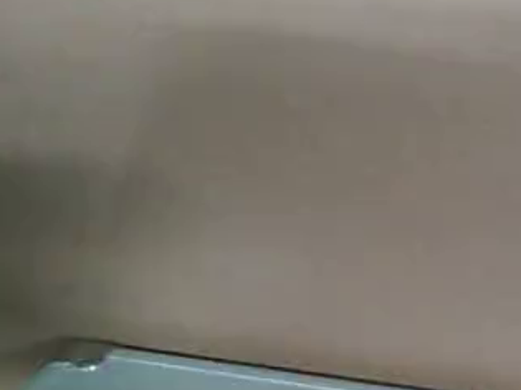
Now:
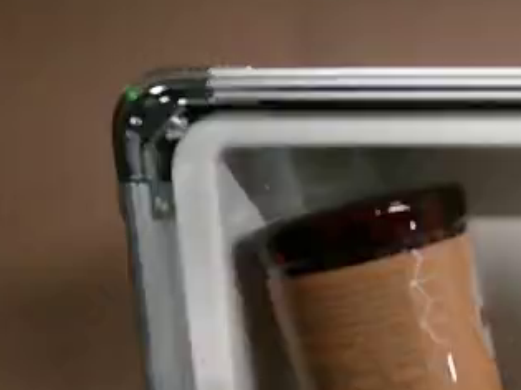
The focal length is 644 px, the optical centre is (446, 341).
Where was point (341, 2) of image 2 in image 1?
[115, 245]
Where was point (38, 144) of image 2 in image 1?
out of view
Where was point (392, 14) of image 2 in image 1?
[162, 261]
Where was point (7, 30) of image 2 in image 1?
out of view
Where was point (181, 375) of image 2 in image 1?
out of view
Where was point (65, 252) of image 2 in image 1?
out of view
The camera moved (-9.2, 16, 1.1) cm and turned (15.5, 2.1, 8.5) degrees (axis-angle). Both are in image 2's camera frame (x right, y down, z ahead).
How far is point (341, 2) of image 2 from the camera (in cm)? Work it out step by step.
In image 1: (115, 245)
Lens distortion: small
Corrected for the turn = (115, 245) rotated by (-15.5, -2.1, -8.5) degrees = (84, 473)
Parallax in y = 473 - 2 = 471 px
Pixels from centre = 473 - 341 = 132 px
Depth = (focal length * move down - pixels from centre * move ahead) / parallax = (644 * 16 - 132 * 1.1) / 471 = (10304 - 145.2) / 471 = 10158.8 / 471 = 21.6 cm
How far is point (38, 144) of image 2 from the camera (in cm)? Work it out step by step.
In image 1: out of view, so can't triangulate
Depth by eye ≈ 22.3 cm
